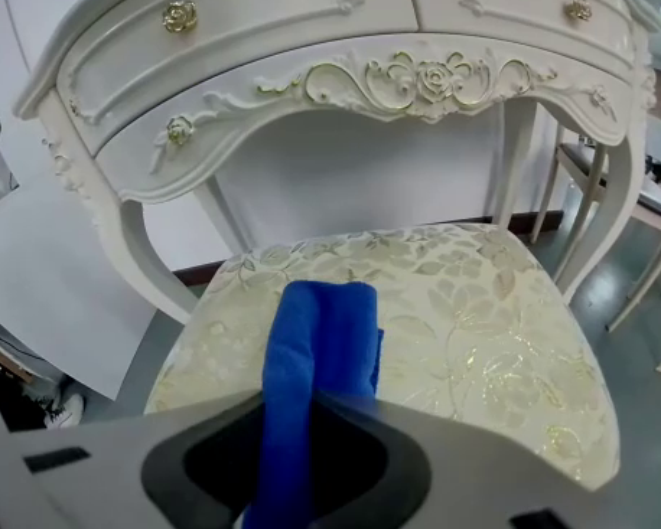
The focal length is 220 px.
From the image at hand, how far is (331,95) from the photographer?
17.7cm

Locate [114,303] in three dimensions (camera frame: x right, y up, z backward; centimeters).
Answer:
(-82.9, -14.1, -58.9)

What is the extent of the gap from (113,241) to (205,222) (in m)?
0.503

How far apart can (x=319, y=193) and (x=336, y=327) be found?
63.3 cm

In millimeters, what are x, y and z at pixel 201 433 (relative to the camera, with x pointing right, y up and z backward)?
(-40, -55, -51)

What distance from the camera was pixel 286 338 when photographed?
4.07 inches

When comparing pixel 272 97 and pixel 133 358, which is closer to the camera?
pixel 272 97

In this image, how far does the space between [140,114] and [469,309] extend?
325 millimetres

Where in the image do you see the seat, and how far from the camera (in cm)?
[487, 339], 11.7 cm

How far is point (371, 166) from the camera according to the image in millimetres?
646

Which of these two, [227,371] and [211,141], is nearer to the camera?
[227,371]

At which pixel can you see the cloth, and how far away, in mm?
(321, 330), 113 mm

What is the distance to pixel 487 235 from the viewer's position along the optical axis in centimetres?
19.0

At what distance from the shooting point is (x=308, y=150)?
59.8 centimetres

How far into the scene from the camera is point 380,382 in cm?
11.0

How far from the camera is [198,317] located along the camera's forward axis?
0.561 feet

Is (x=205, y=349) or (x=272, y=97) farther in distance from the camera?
(x=272, y=97)

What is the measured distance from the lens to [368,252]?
196 mm

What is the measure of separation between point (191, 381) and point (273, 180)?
631 millimetres
